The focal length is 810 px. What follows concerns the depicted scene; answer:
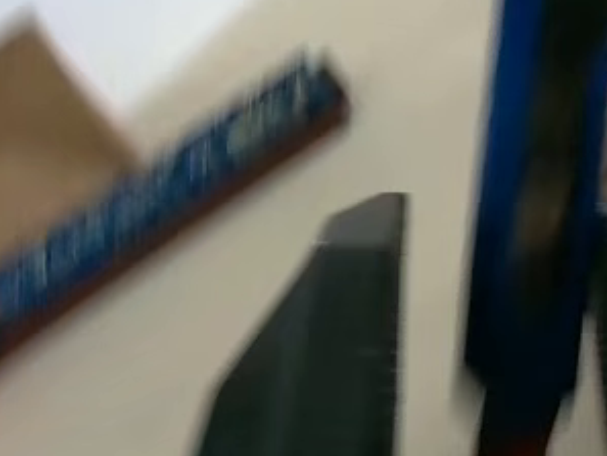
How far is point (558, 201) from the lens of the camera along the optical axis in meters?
0.085

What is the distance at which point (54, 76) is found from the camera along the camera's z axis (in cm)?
50.1

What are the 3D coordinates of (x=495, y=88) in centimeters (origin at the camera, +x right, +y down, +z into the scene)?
(2.2, -1.6, 9.0)

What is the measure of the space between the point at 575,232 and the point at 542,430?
2.3cm

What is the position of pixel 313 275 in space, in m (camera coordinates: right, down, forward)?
(0.001, 0.005, 0.080)

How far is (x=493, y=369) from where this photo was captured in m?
0.089

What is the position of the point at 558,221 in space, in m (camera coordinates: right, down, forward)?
(0.028, -0.001, 0.085)

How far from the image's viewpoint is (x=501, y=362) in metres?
0.088

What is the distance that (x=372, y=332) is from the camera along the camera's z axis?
7.1cm

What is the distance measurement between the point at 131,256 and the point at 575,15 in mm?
343

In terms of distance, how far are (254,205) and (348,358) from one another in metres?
0.362

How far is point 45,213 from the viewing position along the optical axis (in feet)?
1.663

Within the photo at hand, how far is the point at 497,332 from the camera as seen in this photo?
88 mm

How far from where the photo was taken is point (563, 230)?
0.085 metres

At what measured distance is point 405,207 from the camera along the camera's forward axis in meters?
0.098
